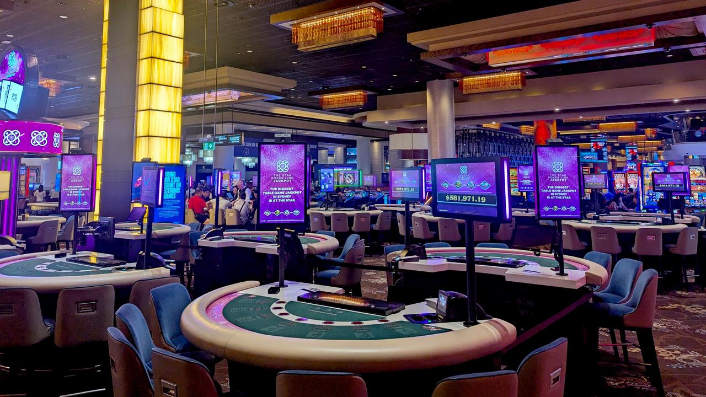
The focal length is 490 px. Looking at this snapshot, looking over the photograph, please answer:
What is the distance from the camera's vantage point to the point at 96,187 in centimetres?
699

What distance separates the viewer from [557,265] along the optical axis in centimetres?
359

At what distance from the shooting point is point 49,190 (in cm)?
2322

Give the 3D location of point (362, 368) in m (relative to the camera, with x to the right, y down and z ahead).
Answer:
(0.03, 0.58, 1.68)

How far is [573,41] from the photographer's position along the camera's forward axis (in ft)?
25.5

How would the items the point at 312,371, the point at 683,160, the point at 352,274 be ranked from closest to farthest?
the point at 312,371, the point at 352,274, the point at 683,160

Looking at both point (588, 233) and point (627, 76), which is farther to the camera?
point (627, 76)

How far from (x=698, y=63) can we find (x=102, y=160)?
1167 centimetres

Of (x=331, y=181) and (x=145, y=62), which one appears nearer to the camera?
(x=145, y=62)

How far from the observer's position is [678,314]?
222 inches

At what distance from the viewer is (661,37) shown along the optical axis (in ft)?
25.3

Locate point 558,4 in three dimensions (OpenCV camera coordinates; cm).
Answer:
(301, -284, 720)

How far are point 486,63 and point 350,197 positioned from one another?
673 centimetres

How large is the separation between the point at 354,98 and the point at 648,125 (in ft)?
45.5

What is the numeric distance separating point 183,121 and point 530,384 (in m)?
18.6

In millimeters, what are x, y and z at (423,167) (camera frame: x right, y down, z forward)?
(1140, -505, 7965)

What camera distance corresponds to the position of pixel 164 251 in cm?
643

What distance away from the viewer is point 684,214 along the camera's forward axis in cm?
969

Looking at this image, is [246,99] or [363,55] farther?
[246,99]

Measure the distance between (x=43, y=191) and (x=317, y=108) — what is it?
10.4 meters

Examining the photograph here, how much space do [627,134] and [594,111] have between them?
1036 cm

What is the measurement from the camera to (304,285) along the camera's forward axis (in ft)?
9.53

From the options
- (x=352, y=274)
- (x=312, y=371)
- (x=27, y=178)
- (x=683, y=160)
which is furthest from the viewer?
(x=683, y=160)
